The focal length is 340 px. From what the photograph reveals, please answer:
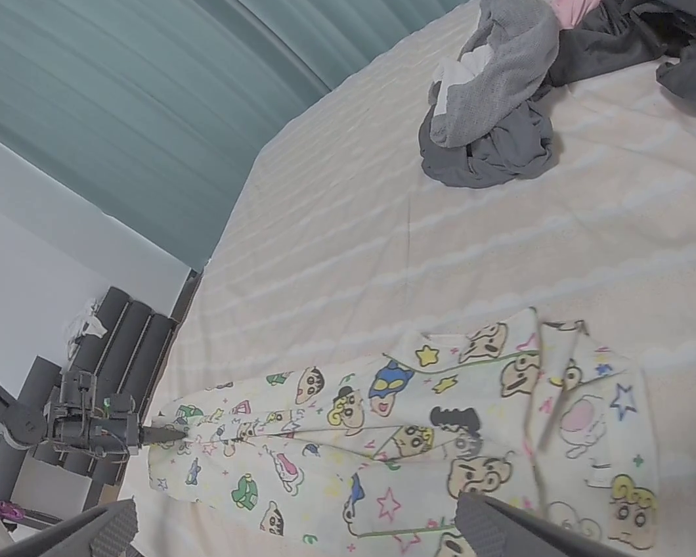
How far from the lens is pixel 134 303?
6.649 feet

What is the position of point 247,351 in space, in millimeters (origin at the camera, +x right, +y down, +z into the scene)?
(-171, 125, 559)

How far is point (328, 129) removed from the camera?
0.978 metres

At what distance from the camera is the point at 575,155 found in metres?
0.355

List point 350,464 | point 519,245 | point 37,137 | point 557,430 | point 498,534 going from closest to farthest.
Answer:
point 498,534 < point 557,430 < point 350,464 < point 519,245 < point 37,137

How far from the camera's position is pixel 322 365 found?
41.6 centimetres

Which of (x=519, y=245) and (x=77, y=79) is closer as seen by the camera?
(x=519, y=245)

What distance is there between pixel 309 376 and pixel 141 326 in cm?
211.0

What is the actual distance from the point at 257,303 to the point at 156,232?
78.18 inches

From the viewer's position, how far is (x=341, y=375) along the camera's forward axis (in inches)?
14.52

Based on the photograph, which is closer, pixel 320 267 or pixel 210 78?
pixel 320 267

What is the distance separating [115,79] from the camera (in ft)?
4.479

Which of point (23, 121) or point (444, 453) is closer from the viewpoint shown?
point (444, 453)

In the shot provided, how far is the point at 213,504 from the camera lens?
366mm

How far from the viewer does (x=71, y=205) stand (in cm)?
182.8

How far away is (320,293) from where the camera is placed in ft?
1.701

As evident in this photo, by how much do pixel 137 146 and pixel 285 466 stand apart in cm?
200.5

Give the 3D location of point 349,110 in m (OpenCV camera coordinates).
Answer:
(0.016, -0.484, 0.958)

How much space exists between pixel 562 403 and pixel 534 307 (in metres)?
0.108

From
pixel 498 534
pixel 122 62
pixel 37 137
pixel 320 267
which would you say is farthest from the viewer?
pixel 37 137

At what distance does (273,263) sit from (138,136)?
157.4 cm

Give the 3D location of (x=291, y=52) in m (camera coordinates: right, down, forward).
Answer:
(-0.208, -0.984, 1.345)

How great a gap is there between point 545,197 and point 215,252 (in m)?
0.928
